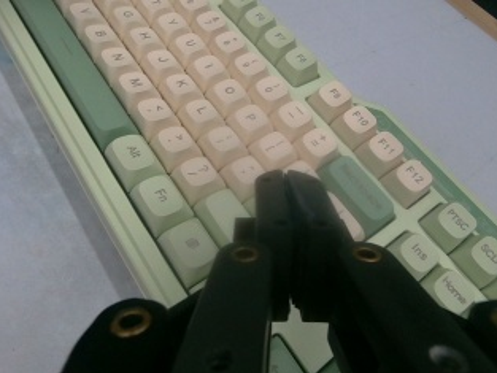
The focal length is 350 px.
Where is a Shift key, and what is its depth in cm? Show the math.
Pixel: (362, 197)
Edges: (333, 162), (384, 224)
Size in the image = √((384 − 333)² + (224 − 162)²) = 80 px
Actual size ≈ 3.5 cm
Depth = focal length × actual size ÷ size in the image = 350 × 3.5 ÷ 80 = 15.3 cm
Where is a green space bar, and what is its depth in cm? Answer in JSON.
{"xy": [107, 119], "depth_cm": 14.9}
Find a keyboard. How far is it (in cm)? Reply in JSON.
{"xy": [191, 100], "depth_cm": 16.5}
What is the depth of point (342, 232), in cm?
7.8
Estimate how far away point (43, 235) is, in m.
0.145
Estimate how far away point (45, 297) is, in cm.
13.4
